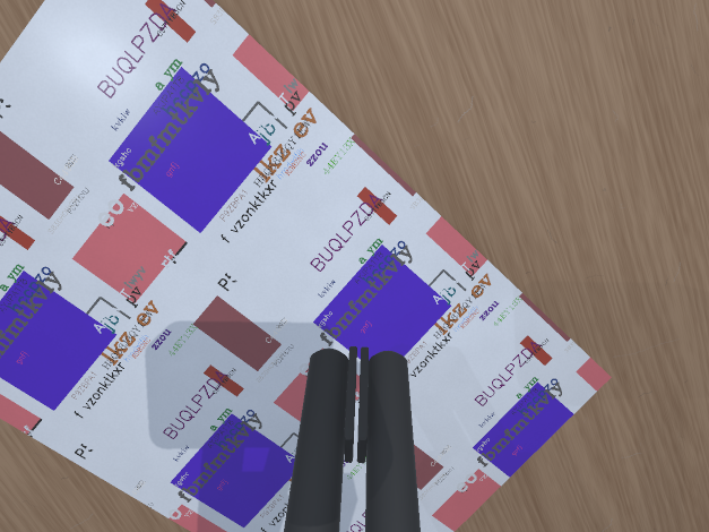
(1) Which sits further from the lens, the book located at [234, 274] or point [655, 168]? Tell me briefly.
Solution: The more distant is point [655, 168].
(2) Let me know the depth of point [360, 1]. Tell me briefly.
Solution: The depth is 139 mm.
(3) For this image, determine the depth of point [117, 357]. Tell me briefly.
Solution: I'd say 142 mm.
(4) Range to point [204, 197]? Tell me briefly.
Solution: It's about 133 mm away.
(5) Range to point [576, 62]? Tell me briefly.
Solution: I'd say 150 mm.
